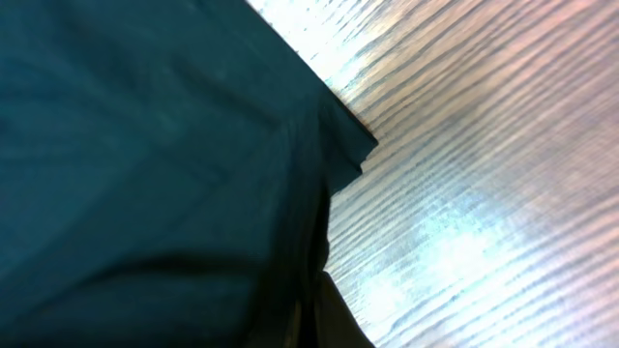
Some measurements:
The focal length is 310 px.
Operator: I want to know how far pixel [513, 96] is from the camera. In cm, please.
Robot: Roughly 17.0 cm.
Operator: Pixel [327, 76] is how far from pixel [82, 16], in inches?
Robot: approx 6.0 in
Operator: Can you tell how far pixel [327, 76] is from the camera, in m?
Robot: Roughly 0.180 m from the viewpoint.
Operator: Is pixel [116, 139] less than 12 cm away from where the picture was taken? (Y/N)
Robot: N
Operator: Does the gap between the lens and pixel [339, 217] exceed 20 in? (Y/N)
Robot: N
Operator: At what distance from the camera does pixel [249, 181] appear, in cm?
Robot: 20.2 cm or so.
